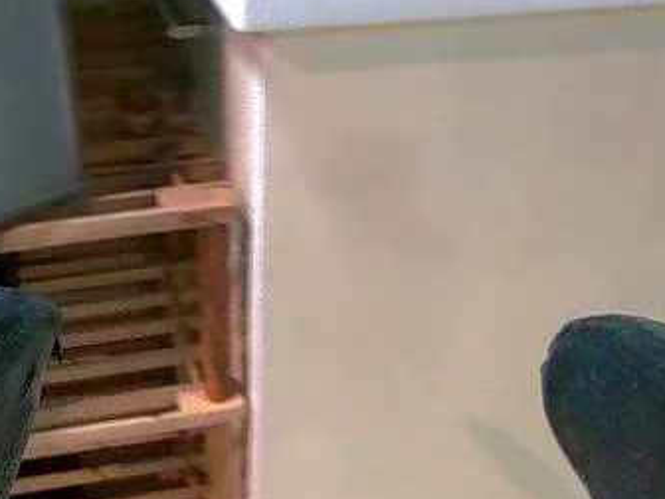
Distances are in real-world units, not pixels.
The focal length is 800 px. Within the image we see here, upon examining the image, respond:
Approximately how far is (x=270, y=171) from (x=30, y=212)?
6.12 inches

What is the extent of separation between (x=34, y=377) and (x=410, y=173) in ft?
1.426

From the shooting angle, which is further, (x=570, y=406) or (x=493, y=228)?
(x=493, y=228)

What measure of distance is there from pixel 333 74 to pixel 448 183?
0.371 ft

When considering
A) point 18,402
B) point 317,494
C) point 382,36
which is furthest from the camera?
point 317,494

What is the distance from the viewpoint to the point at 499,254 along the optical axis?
57.2cm

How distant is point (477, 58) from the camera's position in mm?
479

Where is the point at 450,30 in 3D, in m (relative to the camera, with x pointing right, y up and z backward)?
(0.065, 0.123, -0.464)

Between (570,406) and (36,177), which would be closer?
(570,406)

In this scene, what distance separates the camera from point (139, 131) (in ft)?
2.114

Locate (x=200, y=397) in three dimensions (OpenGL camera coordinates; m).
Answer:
(-0.105, -0.117, -0.627)

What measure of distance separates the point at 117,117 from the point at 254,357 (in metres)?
0.248

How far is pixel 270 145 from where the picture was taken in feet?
1.543

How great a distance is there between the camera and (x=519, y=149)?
0.527 meters

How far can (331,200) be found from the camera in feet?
1.653

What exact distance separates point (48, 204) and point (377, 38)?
0.225m

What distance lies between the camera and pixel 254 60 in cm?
44.3

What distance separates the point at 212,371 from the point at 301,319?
0.318ft

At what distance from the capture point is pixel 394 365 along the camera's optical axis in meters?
0.601

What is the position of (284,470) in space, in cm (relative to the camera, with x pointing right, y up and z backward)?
(-3.9, -17.5, -63.3)

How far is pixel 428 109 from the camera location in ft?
1.603

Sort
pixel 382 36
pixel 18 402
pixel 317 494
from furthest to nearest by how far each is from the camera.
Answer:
pixel 317 494
pixel 382 36
pixel 18 402

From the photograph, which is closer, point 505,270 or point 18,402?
point 18,402
